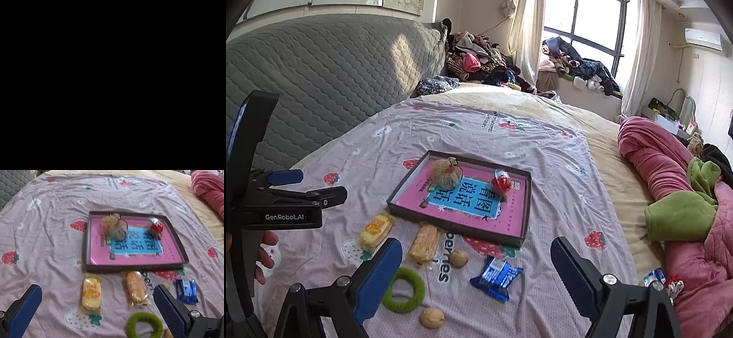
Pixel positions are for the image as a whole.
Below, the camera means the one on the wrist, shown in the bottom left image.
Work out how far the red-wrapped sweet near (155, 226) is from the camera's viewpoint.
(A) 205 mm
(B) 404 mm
B
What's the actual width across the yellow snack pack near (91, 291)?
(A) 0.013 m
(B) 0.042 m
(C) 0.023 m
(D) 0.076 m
B
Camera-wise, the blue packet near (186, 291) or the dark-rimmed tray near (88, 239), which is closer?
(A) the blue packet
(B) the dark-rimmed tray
A
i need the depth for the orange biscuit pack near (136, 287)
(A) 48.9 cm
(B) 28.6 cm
B
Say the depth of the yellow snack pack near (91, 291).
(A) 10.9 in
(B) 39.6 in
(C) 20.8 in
A
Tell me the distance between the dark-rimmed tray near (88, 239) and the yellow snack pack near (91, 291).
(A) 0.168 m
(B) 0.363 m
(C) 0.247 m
A
